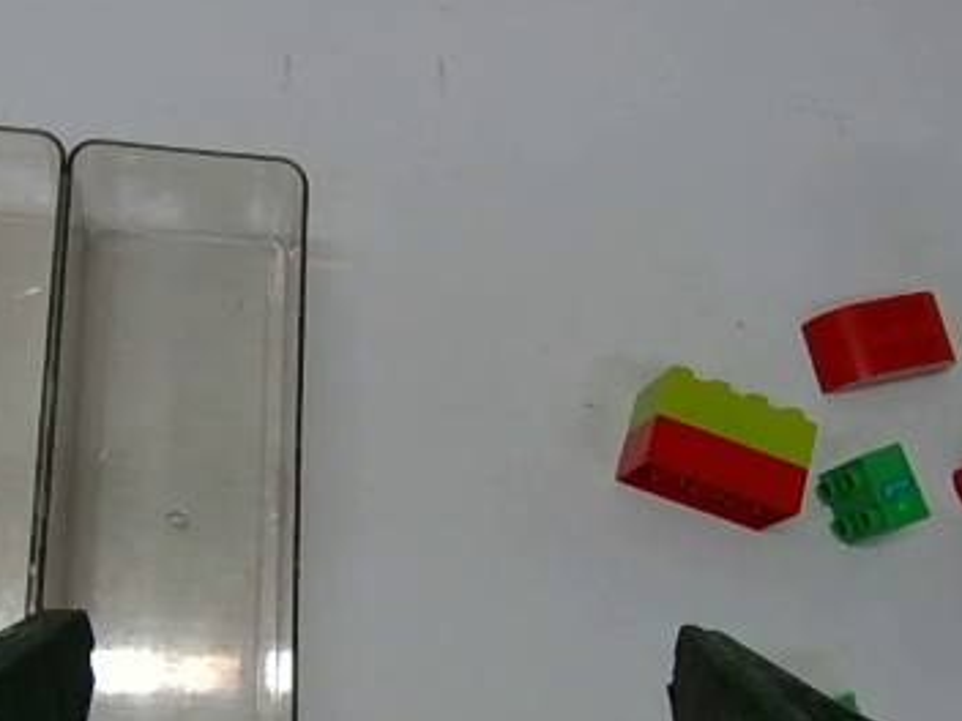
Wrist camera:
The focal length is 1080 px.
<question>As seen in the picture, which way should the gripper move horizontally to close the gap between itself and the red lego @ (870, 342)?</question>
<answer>right</answer>
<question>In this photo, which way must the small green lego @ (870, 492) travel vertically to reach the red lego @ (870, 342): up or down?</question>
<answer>up</answer>
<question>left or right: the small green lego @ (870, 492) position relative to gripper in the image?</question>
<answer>right</answer>
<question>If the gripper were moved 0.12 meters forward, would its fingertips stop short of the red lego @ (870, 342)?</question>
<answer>yes</answer>
